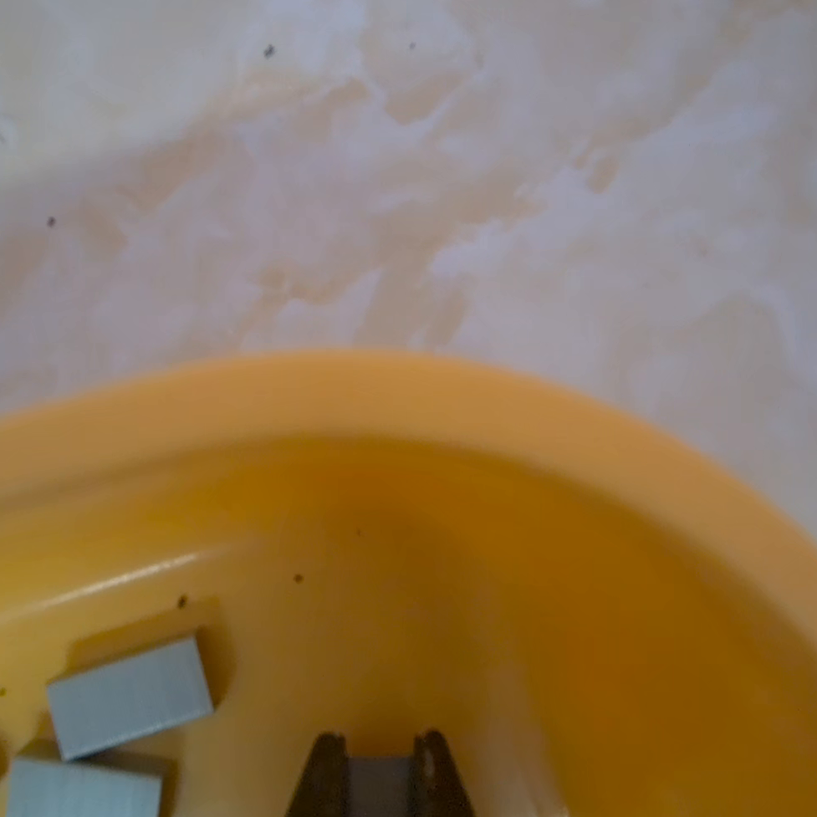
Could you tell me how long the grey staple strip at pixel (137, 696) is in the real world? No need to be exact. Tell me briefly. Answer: Somewhere around 3 centimeters.
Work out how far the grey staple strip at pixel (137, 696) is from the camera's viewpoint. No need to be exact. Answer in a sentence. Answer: The camera is 10 centimeters from the grey staple strip at pixel (137, 696).
